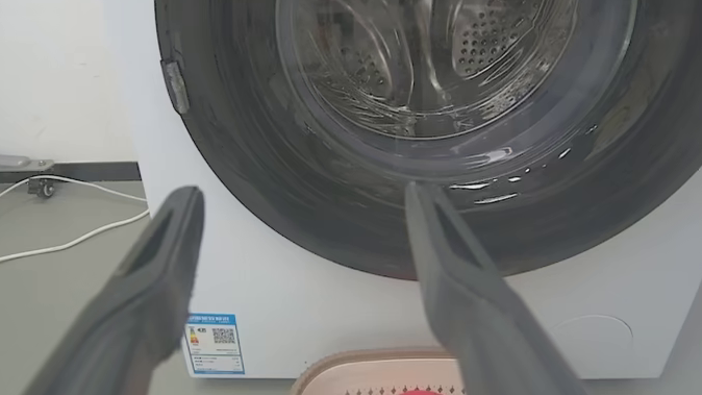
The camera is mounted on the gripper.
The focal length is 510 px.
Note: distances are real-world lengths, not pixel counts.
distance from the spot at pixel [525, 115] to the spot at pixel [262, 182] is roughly 27.4 centimetres
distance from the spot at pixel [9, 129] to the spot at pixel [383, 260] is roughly 105.4 centimetres
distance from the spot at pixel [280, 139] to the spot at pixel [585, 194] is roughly 28.9 centimetres
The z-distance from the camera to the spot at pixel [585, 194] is 48.3 centimetres.
